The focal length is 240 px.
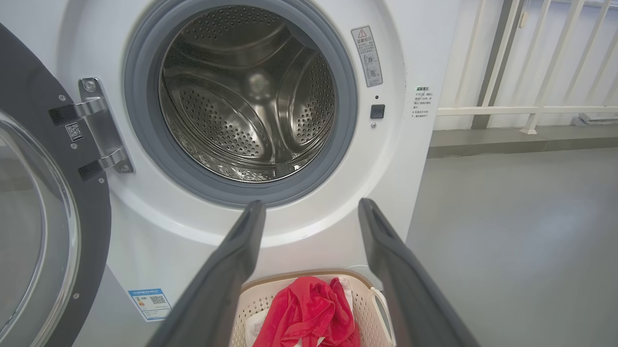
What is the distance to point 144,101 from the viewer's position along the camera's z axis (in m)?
0.356

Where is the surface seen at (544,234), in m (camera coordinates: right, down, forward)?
(0.867, 0.223, 0.833)

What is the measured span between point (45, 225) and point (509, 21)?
1.867 m

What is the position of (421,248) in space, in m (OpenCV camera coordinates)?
(0.384, 0.254, 0.794)

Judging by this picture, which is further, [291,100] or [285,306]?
[291,100]

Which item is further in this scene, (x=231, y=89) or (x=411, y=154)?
(x=231, y=89)

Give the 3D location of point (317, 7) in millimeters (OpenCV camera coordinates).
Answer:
(12, -225, 329)

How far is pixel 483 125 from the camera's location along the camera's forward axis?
61.07 inches

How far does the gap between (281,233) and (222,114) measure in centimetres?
45.6

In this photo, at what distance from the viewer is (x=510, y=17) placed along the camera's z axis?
1213 mm

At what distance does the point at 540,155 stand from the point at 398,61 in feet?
5.373

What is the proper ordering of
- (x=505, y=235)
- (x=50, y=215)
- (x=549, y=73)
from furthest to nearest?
(x=549, y=73)
(x=505, y=235)
(x=50, y=215)

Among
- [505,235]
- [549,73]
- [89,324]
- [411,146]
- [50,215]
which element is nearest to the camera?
[50,215]

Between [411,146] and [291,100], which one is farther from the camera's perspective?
[291,100]

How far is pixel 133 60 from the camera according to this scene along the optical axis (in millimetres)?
329

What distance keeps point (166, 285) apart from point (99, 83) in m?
0.413

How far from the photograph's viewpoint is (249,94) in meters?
0.722

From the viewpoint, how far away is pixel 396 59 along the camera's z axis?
1.186ft

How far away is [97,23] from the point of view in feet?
1.004

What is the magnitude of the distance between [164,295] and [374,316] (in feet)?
1.512

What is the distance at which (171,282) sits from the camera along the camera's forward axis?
0.508 metres

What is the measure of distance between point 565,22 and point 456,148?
0.849m

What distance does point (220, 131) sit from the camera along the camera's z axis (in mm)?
776
